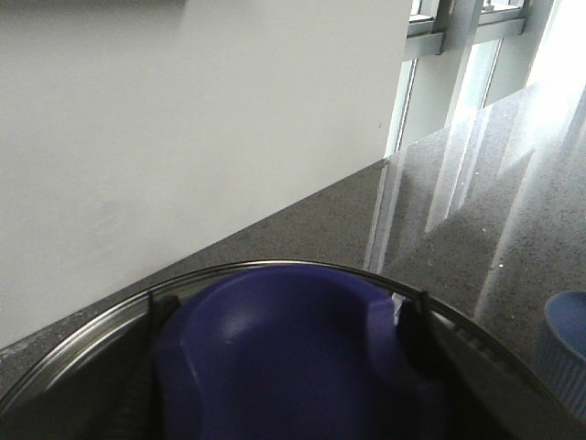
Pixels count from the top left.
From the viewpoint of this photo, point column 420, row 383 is 3.8 inches away.
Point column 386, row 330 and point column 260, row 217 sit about 18.5 inches from each other.
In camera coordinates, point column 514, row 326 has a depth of 17.6 inches.
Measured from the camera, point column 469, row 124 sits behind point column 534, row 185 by 9.3 inches.
